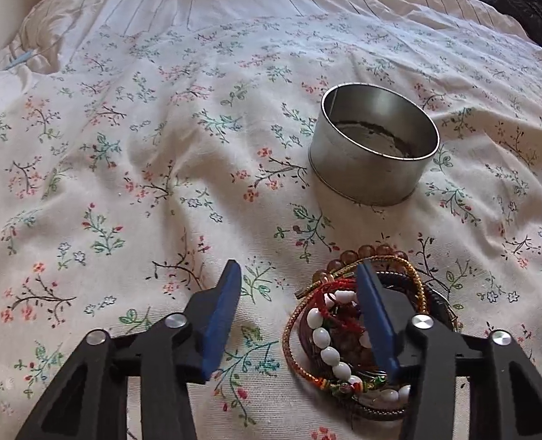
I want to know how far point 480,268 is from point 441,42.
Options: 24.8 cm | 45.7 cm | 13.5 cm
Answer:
45.7 cm
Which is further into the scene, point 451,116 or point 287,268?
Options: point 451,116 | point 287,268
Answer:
point 451,116
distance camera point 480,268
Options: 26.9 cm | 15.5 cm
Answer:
15.5 cm
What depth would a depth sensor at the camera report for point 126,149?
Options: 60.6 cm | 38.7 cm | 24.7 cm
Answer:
24.7 cm
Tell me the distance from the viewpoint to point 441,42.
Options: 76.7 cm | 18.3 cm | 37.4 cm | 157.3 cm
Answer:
37.4 cm
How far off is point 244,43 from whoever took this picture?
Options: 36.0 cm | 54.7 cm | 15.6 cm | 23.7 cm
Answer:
36.0 cm
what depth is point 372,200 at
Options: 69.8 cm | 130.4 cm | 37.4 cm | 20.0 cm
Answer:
20.0 cm
